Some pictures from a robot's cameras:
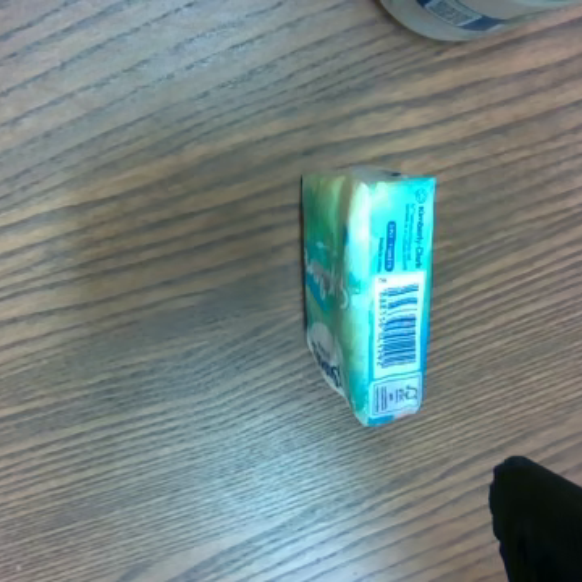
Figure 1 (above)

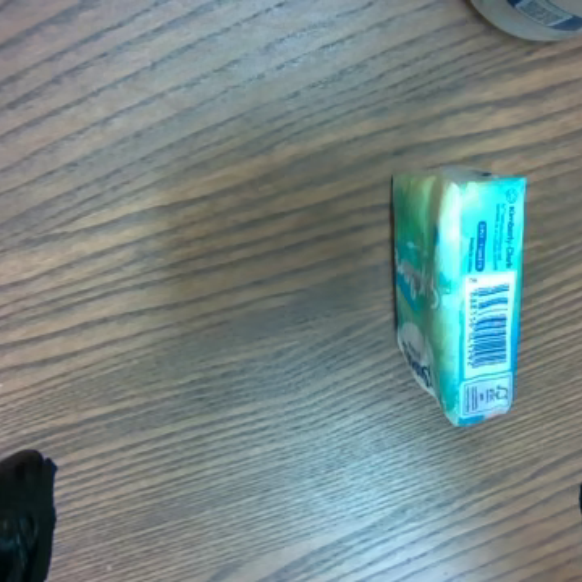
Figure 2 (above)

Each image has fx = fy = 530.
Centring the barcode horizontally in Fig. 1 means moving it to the left.
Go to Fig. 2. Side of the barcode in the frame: right.
